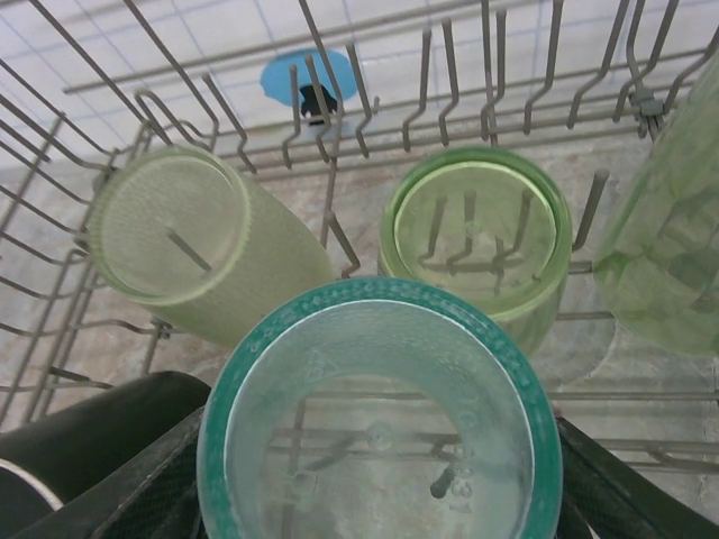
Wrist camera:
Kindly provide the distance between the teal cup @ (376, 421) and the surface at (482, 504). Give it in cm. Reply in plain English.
The distance of the teal cup @ (376, 421) from the surface at (482, 504) is about 2.8 cm.
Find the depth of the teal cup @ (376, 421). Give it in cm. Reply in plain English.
The z-distance from the camera to the teal cup @ (376, 421) is 10.1 cm.
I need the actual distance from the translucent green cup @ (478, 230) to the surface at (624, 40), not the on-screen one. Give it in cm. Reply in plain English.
Measured in 3D, the distance from the translucent green cup @ (478, 230) to the surface at (624, 40) is 24.2 cm.
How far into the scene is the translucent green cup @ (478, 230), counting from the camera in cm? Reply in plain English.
The translucent green cup @ (478, 230) sits 15.5 cm from the camera.
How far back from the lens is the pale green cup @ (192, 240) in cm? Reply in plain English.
Along the camera's viewing axis, the pale green cup @ (192, 240) is 15.2 cm out.
